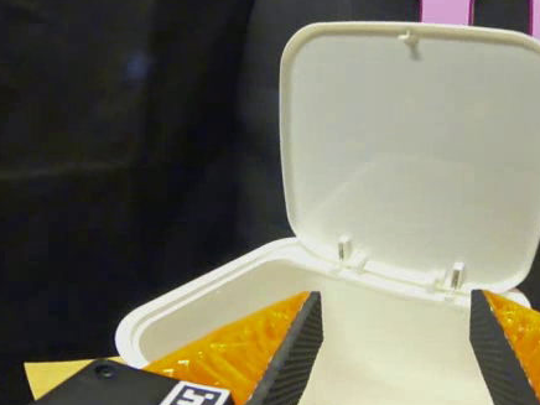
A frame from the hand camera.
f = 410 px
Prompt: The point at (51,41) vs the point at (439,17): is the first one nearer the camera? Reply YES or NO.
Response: NO

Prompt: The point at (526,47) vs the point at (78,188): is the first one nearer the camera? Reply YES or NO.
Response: YES

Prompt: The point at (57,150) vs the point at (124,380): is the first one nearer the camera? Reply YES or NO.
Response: NO

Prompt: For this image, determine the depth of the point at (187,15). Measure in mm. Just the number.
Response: 798

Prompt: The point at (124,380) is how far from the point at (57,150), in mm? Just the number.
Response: 828

